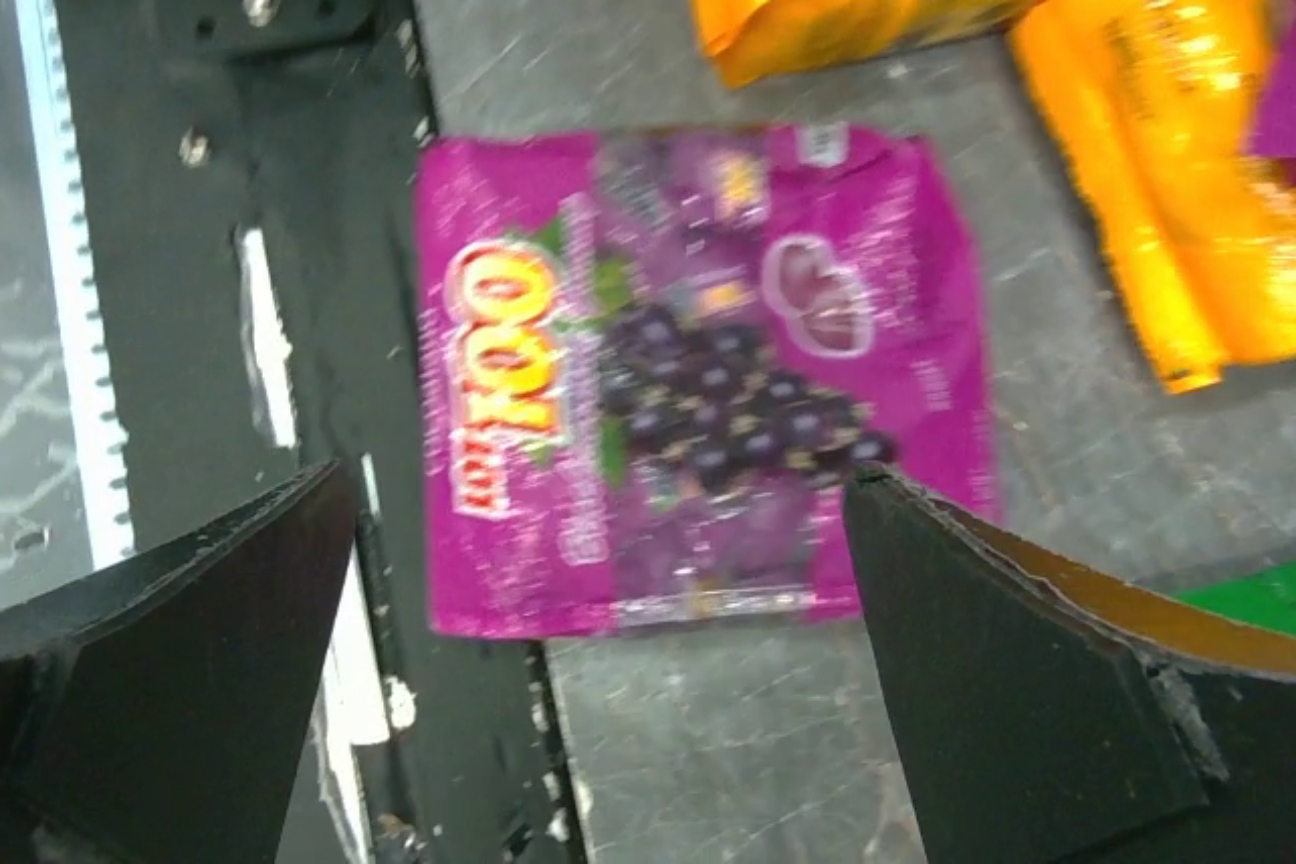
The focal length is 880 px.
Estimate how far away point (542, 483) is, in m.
0.214
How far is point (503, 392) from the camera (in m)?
0.217
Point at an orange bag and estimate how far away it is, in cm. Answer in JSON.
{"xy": [1260, 267], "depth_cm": 24.3}
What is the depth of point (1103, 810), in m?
0.073
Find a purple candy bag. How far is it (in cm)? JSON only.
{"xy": [701, 330], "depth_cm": 22.6}
